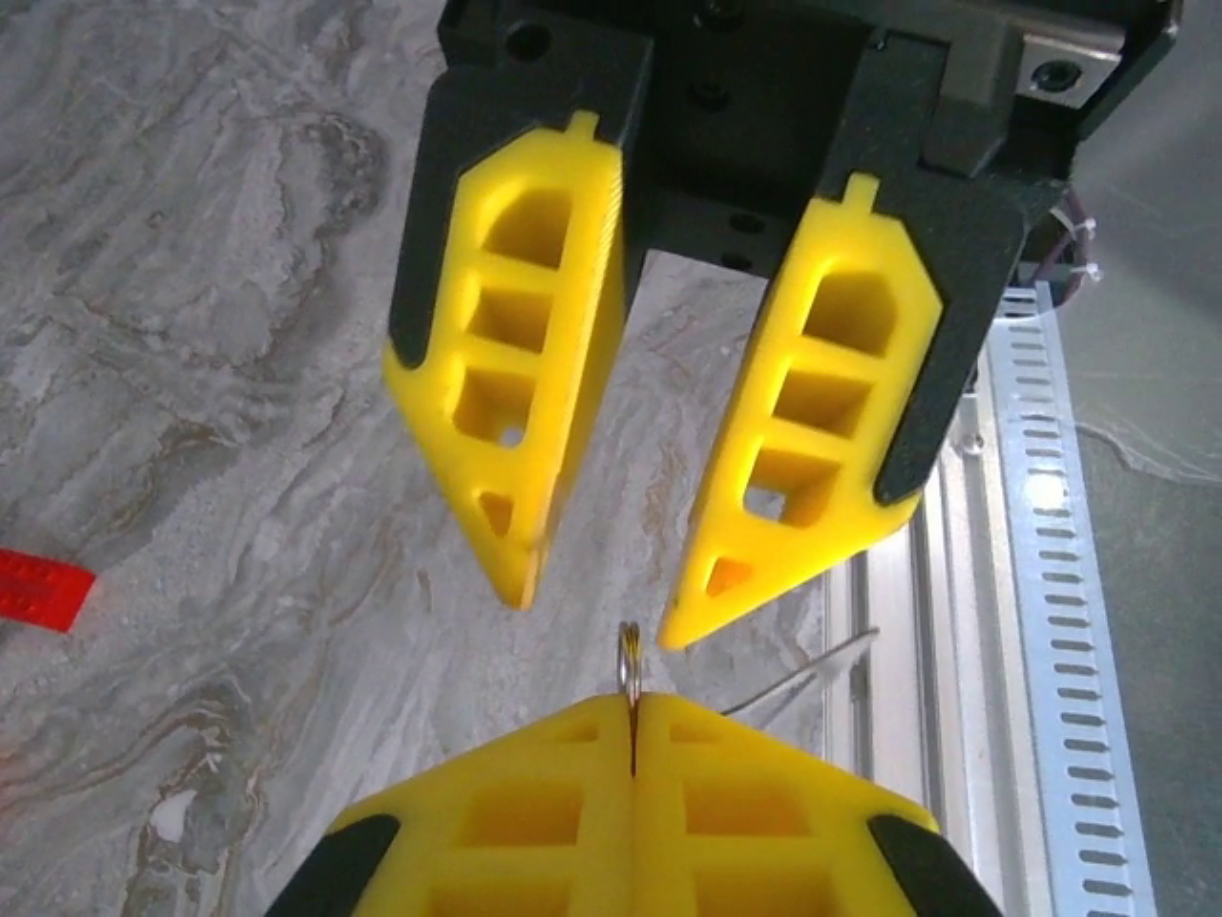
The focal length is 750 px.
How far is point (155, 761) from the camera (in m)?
0.347
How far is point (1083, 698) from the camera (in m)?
0.332
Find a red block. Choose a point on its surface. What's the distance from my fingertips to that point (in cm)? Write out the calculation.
Where the fingertips would meet: at (630, 742), depth ≈ 9.3 cm
Red block: at (44, 591), depth ≈ 36.9 cm
Forward = object depth − fingertip depth = 36.9 − 9.3 = 27.6 cm
Right of the fingertips ≈ -28.8 cm
Down from the fingertips ≈ 3.0 cm
Straight-line distance = √(forward² + right² + down²) = √(27.6² + (-28.8)² + 3.0²) = 40.0 cm
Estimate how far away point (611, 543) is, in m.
0.378
